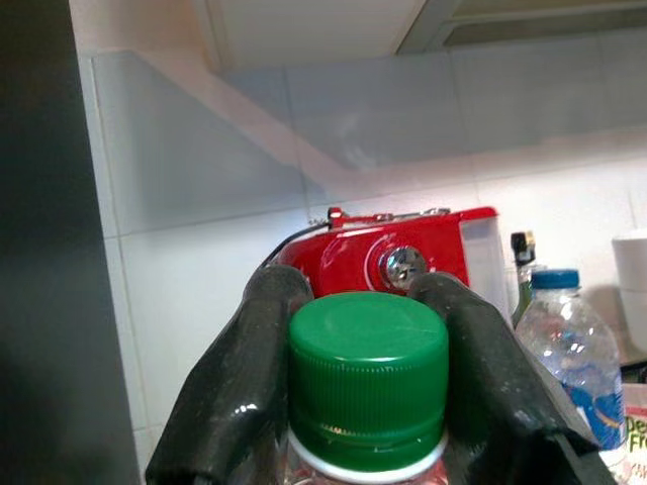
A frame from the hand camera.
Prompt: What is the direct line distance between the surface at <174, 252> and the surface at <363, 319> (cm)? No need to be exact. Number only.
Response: 60

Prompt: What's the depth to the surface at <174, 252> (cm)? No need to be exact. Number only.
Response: 62

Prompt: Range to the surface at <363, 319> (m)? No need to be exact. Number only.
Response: 0.07

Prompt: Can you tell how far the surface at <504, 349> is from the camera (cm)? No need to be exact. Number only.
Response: 6

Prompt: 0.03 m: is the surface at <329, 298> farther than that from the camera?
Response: yes

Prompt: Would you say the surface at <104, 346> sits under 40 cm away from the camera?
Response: no

